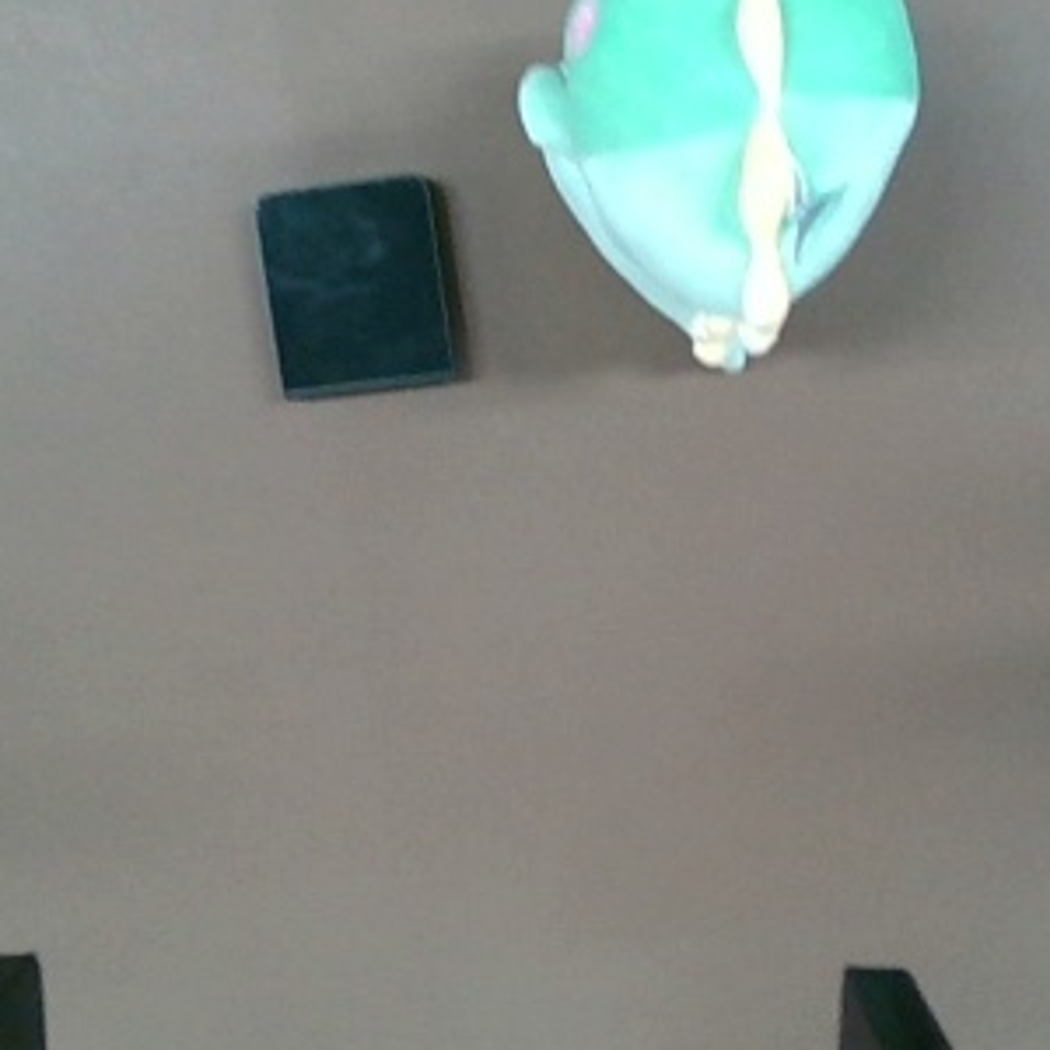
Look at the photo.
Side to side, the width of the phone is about eight centimetres.
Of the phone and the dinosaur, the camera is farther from the phone.
